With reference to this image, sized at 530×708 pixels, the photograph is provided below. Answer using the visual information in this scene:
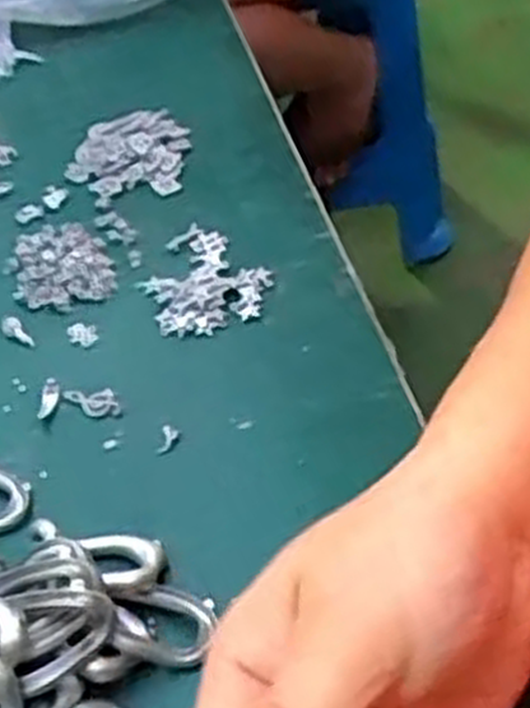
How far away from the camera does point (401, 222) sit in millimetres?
1433

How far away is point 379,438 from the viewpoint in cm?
37.3

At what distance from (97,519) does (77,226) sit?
0.164m

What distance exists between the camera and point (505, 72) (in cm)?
179.0

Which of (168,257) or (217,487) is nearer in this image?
(217,487)

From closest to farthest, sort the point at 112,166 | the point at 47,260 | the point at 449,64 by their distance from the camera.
1. the point at 47,260
2. the point at 112,166
3. the point at 449,64

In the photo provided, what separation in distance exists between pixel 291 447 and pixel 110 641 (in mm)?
104

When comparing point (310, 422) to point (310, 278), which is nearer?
point (310, 422)

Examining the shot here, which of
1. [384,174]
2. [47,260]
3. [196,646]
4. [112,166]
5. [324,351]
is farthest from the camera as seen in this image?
[384,174]

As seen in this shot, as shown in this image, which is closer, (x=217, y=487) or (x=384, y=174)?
(x=217, y=487)

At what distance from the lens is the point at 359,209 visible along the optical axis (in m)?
1.403

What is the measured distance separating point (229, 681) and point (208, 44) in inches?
16.75

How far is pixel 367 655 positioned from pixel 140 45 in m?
0.446

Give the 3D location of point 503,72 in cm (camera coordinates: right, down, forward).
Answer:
(41.9, -49.1, 179.0)

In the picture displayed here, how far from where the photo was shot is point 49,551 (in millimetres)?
310

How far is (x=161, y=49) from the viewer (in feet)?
1.910

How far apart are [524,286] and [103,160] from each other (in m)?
0.251

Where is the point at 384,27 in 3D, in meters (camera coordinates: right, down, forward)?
(0.146, -0.396, 1.258)

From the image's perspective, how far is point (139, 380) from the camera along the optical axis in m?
0.404

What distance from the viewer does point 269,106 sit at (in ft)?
1.745

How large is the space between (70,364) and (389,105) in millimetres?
1000

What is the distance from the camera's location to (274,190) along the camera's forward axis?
48.6cm

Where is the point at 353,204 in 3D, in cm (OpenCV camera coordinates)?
(12.2, -20.2, 139.8)
